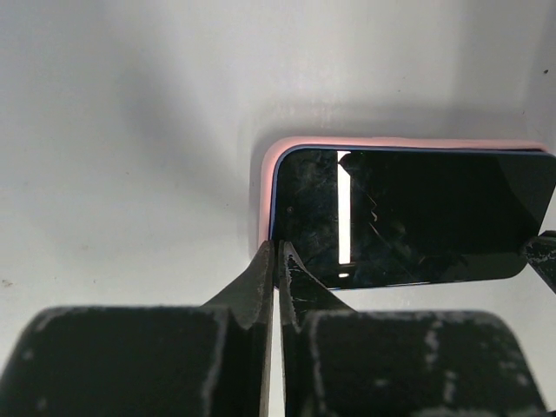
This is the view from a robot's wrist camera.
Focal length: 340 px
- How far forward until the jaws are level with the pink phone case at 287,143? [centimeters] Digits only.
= 2.7
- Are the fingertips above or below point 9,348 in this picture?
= Above.
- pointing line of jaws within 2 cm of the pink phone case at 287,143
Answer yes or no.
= No.
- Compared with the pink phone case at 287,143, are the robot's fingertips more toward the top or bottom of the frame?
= Bottom.
